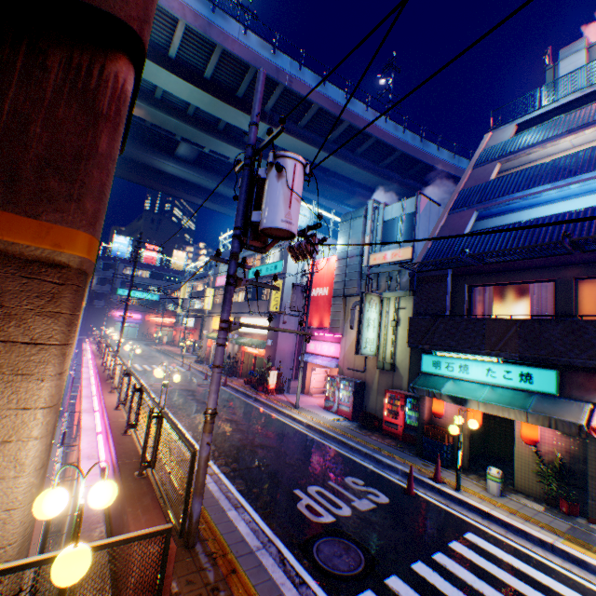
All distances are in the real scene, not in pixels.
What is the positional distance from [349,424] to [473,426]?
7.13 metres

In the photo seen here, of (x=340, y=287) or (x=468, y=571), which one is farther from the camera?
(x=340, y=287)

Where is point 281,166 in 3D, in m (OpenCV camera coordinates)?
(-0.32, -2.58, 5.84)

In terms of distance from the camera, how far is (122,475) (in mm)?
5785

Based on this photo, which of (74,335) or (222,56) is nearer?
(74,335)

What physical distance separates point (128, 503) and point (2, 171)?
5146 millimetres

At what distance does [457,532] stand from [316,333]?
15.1 meters

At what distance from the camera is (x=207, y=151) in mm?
35250

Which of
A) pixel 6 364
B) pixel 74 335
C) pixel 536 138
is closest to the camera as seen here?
pixel 6 364

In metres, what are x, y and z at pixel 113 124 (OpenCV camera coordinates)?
(-2.66, -2.50, 4.29)

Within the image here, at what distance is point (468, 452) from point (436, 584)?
6758 mm

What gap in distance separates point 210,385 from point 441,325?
8599 millimetres

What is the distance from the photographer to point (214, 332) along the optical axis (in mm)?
32219

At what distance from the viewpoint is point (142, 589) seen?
3.70m

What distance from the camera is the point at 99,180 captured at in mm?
4141

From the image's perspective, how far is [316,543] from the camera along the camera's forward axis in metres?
6.34

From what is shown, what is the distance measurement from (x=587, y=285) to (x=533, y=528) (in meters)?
7.10

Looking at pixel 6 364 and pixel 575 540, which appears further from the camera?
pixel 575 540

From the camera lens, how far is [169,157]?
38.9 metres

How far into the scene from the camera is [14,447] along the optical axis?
3.59 meters

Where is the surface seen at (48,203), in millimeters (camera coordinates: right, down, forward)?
(-3158, -1198, 3777)

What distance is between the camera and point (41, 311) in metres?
3.79

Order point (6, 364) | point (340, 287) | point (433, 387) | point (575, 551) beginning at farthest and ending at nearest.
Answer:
point (340, 287) > point (433, 387) > point (575, 551) > point (6, 364)
